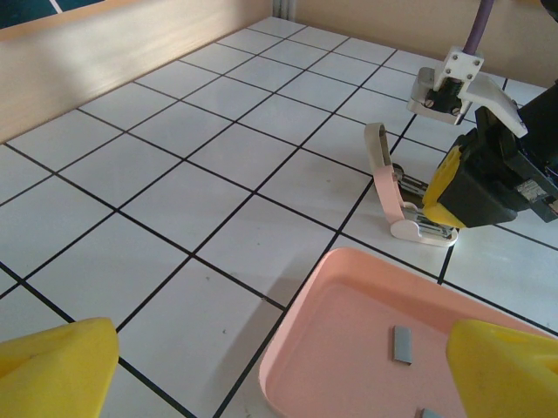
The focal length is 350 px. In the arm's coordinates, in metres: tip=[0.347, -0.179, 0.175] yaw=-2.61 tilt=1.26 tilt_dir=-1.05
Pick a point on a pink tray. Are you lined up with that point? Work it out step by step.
Pink tray: at (328, 366)
Going straight down, the gripper lands: below the picture
Error right in the picture ≈ 0.040 m
Error up in the picture ≈ 0.056 m
Picture right, in the arm's axes = (cos(yaw), sin(yaw)) = (cos(-2.61), sin(-2.61)) = (-0.862, -0.507)
Picture up, in the arm's axes = (-sin(yaw), cos(yaw)) = (0.507, -0.862)
Move = error right × picture right + error up × picture up = 0.040 × (-0.862, -0.507) + 0.056 × (0.507, -0.862) = (-0.006, -0.069) m
Goal = tip + move = (0.347, -0.179) + (-0.006, -0.069) = (0.341, -0.248) m
Distance to move = √((-0.006)² + (-0.069)²) = 0.069 m
Lined up (within 0.02 m)? 0.069 ≥ 0.02, so no
